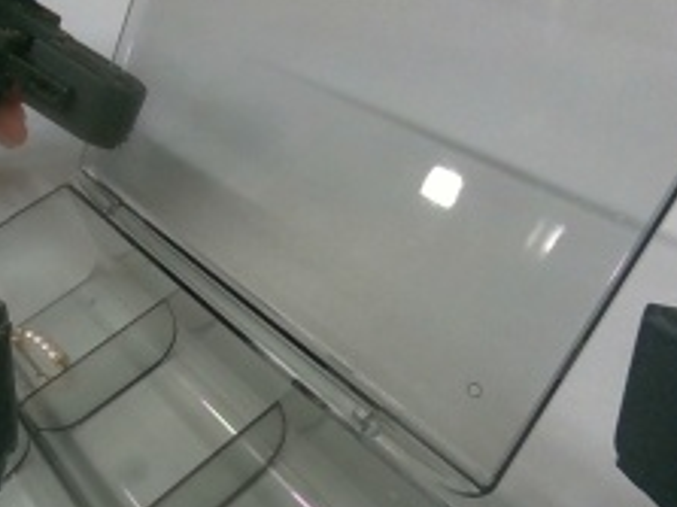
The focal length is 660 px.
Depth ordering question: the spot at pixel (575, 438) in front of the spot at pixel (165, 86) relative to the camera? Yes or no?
yes
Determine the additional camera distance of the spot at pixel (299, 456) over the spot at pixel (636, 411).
about 4.3 inches
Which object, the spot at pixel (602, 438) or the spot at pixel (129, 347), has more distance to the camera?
the spot at pixel (129, 347)
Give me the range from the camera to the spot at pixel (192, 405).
about 8.4 inches
